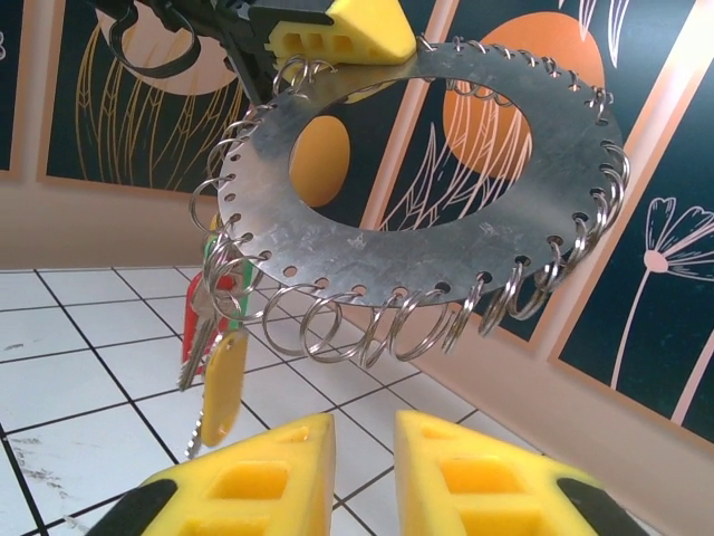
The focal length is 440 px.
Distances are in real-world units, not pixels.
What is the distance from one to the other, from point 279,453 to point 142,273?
2.293ft

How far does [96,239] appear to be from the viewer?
2.337 ft

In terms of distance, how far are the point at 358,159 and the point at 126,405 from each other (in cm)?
55.7

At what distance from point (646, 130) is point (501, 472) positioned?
0.60 m

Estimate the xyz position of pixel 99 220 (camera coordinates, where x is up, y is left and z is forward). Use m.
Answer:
(0.084, 0.415, 0.707)

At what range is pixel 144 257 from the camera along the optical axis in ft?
2.58

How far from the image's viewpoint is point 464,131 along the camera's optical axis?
67.3 cm

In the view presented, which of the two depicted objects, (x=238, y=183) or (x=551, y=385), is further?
(x=551, y=385)

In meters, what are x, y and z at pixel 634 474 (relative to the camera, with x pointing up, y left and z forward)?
(-0.250, -0.345, 0.543)

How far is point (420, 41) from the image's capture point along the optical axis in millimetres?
196

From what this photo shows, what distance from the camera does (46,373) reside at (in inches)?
16.64

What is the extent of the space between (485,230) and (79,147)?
27.97 inches

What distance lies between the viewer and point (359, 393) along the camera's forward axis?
571mm

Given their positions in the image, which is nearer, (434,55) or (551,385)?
(434,55)

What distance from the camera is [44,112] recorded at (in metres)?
0.60

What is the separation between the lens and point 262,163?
16.2 cm

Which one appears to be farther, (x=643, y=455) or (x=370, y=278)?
(x=643, y=455)
